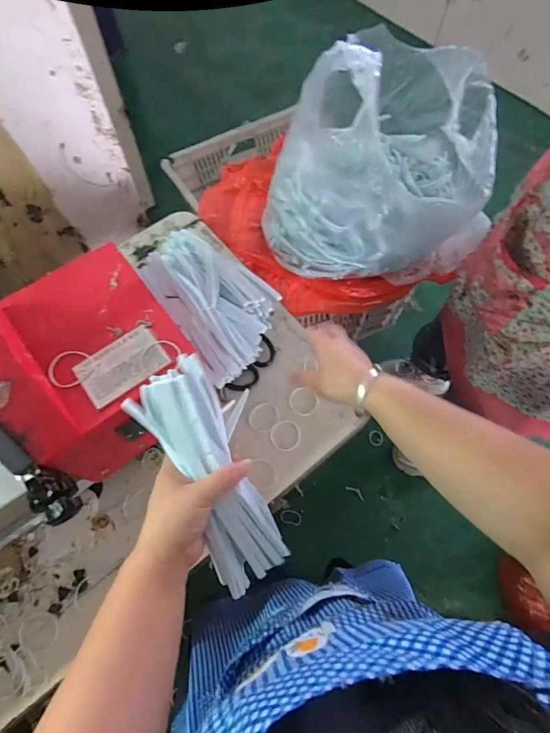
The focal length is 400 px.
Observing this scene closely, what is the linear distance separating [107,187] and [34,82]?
21.5 centimetres

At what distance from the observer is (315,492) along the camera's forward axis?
1279mm

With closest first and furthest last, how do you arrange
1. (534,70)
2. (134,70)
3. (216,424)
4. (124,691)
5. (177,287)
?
(124,691)
(216,424)
(177,287)
(534,70)
(134,70)

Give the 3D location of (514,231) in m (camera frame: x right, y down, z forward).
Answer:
(0.378, -0.212, 0.638)

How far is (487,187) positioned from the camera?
608 millimetres

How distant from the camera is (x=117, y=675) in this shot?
0.28m

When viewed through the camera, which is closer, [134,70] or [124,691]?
[124,691]

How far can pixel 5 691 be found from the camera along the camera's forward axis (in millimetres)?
489

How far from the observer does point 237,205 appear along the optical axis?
0.85 m

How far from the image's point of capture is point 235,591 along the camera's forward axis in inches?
14.96

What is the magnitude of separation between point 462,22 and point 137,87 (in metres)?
1.47

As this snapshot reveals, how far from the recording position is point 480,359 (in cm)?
71.3

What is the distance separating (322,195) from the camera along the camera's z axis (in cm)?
62.9

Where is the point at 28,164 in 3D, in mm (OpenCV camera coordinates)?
(-423, -347, 695)

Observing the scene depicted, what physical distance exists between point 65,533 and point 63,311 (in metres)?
0.31

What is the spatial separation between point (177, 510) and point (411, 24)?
92.66 inches

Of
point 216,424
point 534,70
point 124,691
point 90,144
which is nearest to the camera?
point 124,691

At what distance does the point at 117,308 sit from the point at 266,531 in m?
0.31

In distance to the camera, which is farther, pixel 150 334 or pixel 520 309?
pixel 520 309

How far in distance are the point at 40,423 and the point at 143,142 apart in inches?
83.08

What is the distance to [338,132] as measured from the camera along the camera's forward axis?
530 millimetres

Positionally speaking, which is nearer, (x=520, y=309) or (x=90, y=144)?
(x=520, y=309)

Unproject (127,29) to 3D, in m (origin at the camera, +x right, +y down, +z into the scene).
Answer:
(-0.649, -1.479, 1.777)
